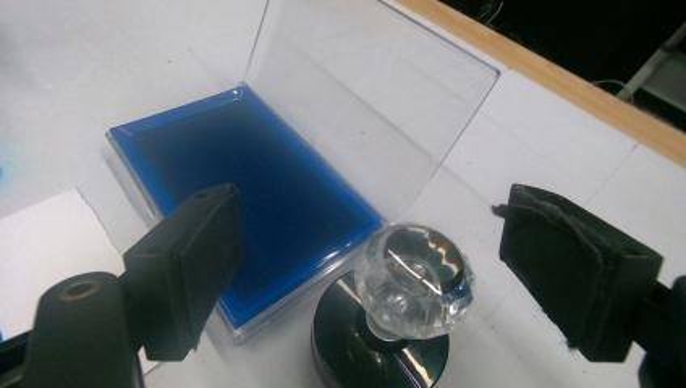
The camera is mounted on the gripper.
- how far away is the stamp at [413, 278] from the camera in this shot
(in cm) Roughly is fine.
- roughly 9 cm
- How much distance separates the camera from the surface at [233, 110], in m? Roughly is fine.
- roughly 0.21 m
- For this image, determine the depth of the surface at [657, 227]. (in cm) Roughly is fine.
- roughly 22 cm
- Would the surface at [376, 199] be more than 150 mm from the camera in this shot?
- yep
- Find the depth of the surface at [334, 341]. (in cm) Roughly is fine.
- roughly 13 cm
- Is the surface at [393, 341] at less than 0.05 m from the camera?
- nope
